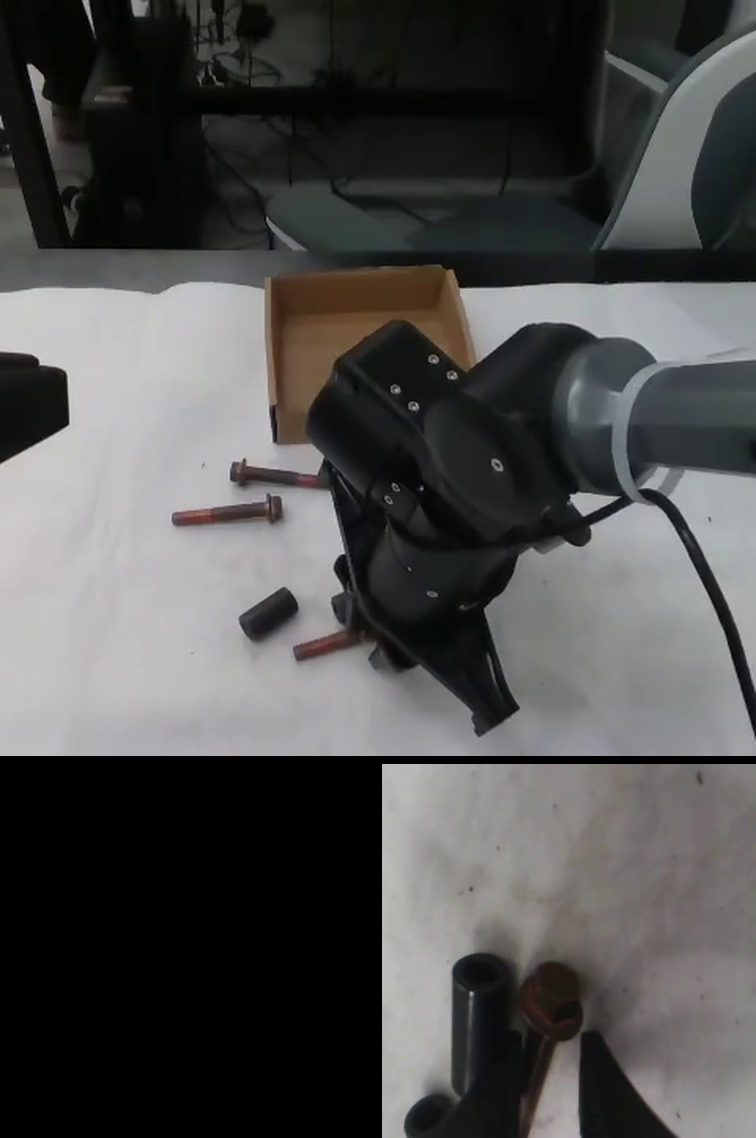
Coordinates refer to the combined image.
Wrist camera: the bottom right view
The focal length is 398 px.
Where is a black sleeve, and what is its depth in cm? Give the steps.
Position in the image: (481, 1007)
Edge pixels: (451, 1024), (509, 1024)
Apparent span = 509 − 451 = 58 px
Physical span ≈ 1.4 cm
Depth = focal length × physical span ÷ apparent span = 398 × 1.4 ÷ 58 = 9.6 cm
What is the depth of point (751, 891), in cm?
8.8
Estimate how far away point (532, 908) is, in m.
0.101
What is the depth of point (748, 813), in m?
0.082
